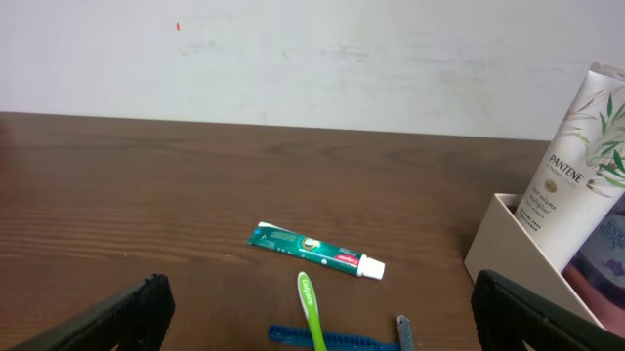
If the arm drove the camera straight at either of the white tube at (573, 193) or the toothpaste tube at (271, 238) at the same speed, which would leave more time to stop before impact?
the toothpaste tube
Tap the white tube at (573, 193) on its left side, camera view. Does the white tube at (573, 193) end up farther or closer, relative to the toothpaste tube at (271, 238)?
farther
With the camera looking straight north, which compass direction, east or west, leads from the toothpaste tube at (271, 238) toward the white tube at (573, 193)?
east
